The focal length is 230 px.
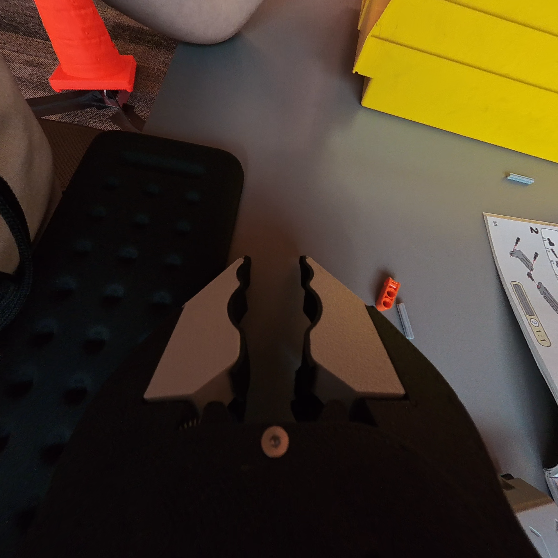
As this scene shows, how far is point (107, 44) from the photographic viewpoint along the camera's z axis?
3.024ft

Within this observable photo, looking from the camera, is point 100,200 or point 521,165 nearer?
point 100,200

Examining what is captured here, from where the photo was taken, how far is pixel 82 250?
0.409 ft

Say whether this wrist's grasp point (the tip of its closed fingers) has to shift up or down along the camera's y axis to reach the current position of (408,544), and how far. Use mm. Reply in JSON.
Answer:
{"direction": "down", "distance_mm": 56}

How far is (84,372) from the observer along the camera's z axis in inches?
4.23

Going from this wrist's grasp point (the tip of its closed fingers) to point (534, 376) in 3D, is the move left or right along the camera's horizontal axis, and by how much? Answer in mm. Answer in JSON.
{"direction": "right", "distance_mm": 174}

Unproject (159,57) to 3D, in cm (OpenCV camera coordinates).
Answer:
(-59.1, -109.4, 115.8)

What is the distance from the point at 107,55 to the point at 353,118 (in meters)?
1.277

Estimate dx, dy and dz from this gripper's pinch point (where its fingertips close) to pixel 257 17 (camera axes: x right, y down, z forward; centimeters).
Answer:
(-2.0, -25.1, 8.4)

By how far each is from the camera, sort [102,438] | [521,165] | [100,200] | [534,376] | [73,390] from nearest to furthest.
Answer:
[102,438], [73,390], [100,200], [534,376], [521,165]

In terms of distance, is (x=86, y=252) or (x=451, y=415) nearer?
(x=451, y=415)

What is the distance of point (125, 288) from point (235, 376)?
3.42 inches

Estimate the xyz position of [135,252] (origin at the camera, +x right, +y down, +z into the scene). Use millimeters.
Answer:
(-79, -15, 128)

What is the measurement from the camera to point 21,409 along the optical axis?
0.328ft

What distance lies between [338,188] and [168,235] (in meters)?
0.130

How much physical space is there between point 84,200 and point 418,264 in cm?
22.1

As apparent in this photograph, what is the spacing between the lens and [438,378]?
0.067m

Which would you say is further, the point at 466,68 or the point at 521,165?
the point at 521,165

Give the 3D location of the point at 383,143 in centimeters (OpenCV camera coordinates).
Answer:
(9.2, -11.9, 20.6)

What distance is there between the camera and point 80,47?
86.7cm

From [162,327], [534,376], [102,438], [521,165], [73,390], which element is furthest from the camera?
[521,165]

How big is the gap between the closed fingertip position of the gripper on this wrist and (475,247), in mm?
160

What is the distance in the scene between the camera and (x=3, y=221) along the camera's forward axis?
107mm

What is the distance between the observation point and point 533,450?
14.2 cm

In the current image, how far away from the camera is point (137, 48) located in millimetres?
1157

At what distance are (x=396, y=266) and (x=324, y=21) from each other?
278 millimetres

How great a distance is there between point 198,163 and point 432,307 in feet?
0.611
